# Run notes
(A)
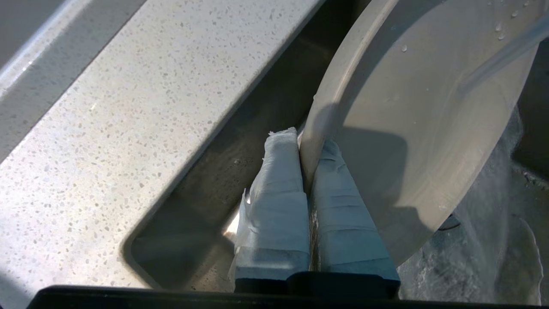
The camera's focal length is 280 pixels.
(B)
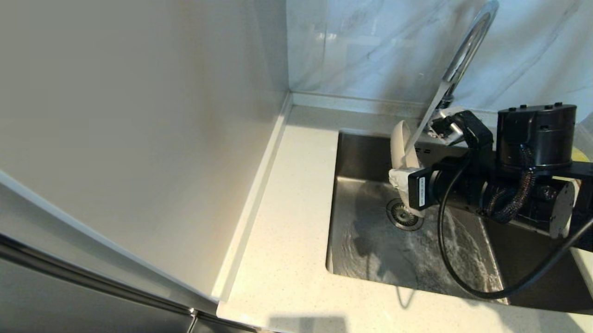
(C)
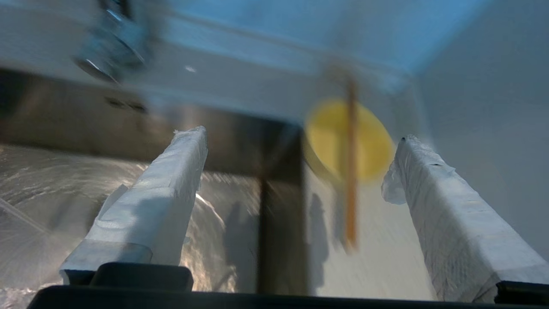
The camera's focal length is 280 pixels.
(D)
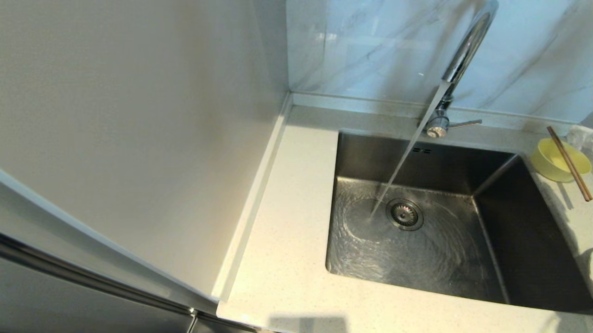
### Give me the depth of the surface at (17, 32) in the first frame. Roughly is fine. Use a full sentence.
The range from the camera to the surface at (17, 32) in the first frame is 25 centimetres.

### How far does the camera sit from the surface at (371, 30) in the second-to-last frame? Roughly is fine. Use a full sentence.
The camera is separated from the surface at (371, 30) in the second-to-last frame by 41 centimetres.

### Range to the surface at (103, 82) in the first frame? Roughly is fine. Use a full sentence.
The surface at (103, 82) in the first frame lies at roughly 28 centimetres from the camera.

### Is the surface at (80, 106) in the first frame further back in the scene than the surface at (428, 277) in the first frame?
no

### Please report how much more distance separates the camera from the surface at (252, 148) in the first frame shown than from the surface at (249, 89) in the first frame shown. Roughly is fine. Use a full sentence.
With the surface at (249, 89) in the first frame shown set to zero depth, the surface at (252, 148) in the first frame shown sits at 9 centimetres.

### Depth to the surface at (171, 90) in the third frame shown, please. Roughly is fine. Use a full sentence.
Measured from the camera, the surface at (171, 90) in the third frame shown is 39 centimetres away.

